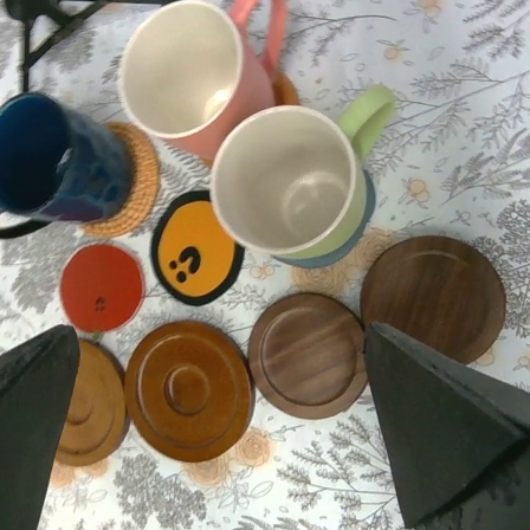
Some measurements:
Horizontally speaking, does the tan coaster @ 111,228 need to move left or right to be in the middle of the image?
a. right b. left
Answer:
a
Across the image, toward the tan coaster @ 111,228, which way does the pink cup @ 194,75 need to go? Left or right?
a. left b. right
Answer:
a
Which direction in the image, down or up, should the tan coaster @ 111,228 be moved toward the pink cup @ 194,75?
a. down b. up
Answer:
b
